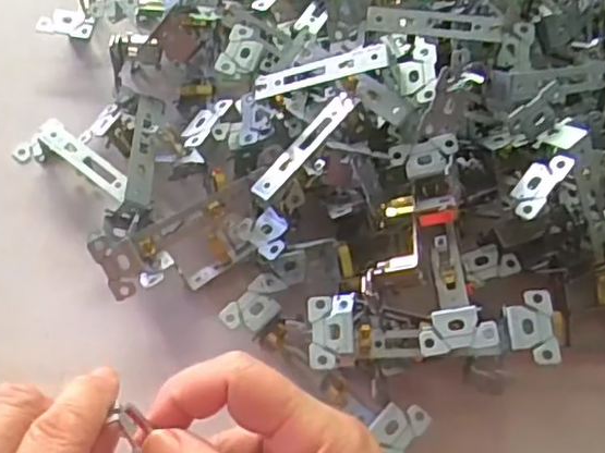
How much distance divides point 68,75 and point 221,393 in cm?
25.6

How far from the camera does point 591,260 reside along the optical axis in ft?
1.251

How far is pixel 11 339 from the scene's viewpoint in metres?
0.349

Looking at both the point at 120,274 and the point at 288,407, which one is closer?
the point at 288,407

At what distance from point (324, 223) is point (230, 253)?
55 millimetres

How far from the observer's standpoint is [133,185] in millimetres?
359

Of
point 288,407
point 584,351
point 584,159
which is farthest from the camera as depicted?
point 584,351

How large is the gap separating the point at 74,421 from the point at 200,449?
0.153 feet

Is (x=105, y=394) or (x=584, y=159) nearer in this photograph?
(x=105, y=394)

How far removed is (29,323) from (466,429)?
0.734 feet

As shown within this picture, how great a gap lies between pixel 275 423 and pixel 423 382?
4.84 inches

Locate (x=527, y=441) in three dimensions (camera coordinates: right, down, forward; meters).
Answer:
(0.109, 0.104, 0.348)

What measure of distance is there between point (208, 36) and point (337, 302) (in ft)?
0.574

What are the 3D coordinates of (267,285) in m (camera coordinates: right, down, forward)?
(-0.017, 0.029, 0.348)

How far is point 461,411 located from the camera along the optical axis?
1.152 feet

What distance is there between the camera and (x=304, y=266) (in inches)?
14.05

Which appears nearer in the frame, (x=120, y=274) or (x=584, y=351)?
(x=120, y=274)

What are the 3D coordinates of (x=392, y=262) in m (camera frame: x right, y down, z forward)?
(0.042, 0.017, 0.331)

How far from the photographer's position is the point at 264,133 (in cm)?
37.0

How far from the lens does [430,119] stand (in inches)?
13.39

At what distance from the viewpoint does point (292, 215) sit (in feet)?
1.200

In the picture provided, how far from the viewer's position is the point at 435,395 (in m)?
0.355

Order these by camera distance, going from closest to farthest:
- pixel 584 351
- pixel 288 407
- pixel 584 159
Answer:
pixel 288 407
pixel 584 159
pixel 584 351
